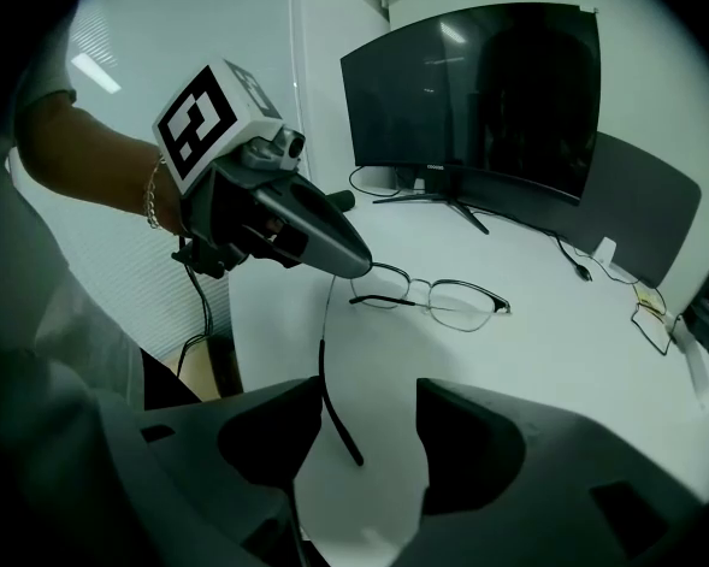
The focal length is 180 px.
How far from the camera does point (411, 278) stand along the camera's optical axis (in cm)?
23.4

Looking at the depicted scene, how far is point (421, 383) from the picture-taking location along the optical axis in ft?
0.292

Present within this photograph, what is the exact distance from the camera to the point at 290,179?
14.7 centimetres

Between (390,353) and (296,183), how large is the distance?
174 mm

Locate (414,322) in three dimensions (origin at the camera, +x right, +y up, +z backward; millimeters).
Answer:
(61, -39, -177)

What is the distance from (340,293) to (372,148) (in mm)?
523

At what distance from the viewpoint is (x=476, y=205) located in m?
0.437

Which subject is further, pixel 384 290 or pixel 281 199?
pixel 384 290

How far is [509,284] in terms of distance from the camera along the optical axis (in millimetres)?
198

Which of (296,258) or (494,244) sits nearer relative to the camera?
(296,258)

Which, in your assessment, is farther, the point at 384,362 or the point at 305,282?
the point at 305,282

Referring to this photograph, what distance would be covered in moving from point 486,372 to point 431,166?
0.460 meters

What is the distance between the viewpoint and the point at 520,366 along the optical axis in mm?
116

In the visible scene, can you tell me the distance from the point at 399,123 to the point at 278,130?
17.43 inches

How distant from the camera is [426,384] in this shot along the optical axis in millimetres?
85

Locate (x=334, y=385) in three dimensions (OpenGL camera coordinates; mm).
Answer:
(-17, -83, -137)

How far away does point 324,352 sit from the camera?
16.5 cm
